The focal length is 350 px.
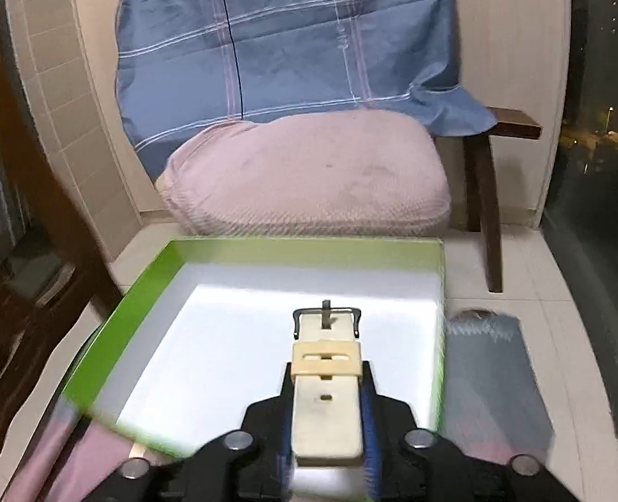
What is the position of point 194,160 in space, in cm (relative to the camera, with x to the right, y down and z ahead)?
(-17.0, -13.7, 49.1)

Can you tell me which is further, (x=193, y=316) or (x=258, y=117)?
(x=258, y=117)

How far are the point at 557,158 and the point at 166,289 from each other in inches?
43.70

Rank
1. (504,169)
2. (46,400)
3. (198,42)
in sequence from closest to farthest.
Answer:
1. (46,400)
2. (198,42)
3. (504,169)

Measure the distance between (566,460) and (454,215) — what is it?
80.5 centimetres

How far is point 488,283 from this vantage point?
86.5 cm

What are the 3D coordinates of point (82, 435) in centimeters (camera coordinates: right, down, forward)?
(-22.1, 16.7, 24.6)

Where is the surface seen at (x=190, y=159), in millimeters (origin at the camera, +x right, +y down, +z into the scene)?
(-176, -139, 490)

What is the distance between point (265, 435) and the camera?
78mm

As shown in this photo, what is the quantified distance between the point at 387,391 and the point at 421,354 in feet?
0.141

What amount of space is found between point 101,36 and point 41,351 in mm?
1150

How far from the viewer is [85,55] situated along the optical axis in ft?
3.025

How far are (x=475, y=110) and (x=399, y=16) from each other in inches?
12.11

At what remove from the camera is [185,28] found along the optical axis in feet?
2.563

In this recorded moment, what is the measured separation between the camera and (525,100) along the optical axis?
0.791 meters

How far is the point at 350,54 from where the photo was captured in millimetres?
796

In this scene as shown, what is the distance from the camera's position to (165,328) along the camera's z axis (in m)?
0.339

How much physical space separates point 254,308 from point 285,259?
6.3cm

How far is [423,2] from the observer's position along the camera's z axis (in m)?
0.665

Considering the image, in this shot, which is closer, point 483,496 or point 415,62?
point 483,496

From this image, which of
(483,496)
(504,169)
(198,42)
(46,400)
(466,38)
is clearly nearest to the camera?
(483,496)

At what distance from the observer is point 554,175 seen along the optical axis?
2.941ft

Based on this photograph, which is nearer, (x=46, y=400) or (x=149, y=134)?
(x=46, y=400)
